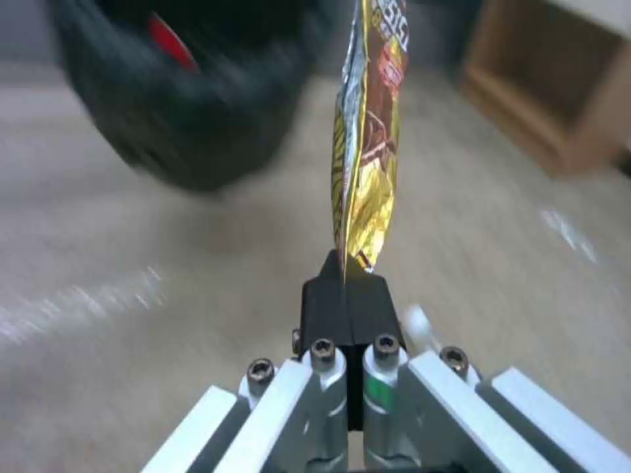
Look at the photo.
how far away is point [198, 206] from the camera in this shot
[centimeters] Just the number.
56.1
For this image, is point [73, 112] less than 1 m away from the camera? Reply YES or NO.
YES
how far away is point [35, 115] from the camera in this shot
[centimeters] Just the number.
61.4
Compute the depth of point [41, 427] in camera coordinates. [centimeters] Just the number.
32.7
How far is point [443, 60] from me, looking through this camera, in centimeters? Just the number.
109.9
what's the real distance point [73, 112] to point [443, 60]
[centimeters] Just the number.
106.0
